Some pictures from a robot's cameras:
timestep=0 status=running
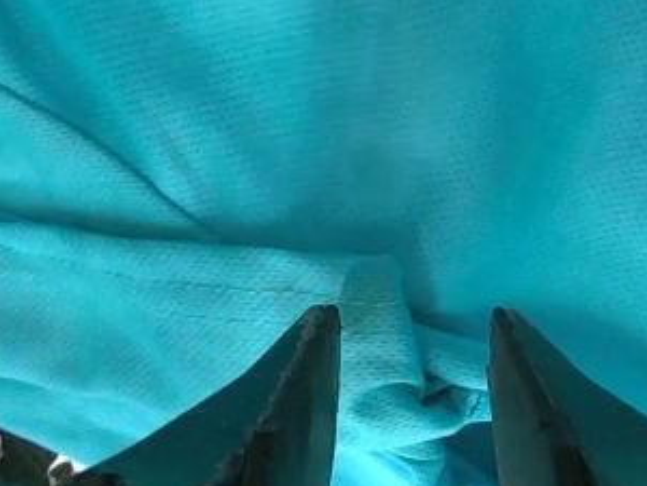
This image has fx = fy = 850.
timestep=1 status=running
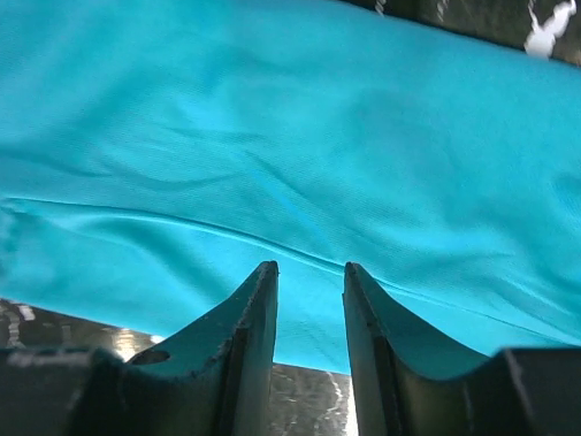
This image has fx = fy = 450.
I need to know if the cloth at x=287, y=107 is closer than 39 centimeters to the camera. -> Yep.
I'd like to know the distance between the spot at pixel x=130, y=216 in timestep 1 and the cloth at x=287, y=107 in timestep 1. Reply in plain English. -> ~9.3 centimeters
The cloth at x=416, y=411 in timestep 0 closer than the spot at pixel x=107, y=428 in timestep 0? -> Yep.
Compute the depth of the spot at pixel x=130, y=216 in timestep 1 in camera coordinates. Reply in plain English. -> Roughly 22.2 centimeters from the viewpoint.
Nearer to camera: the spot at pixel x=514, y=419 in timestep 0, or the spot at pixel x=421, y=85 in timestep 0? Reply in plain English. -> Should be the spot at pixel x=514, y=419 in timestep 0.
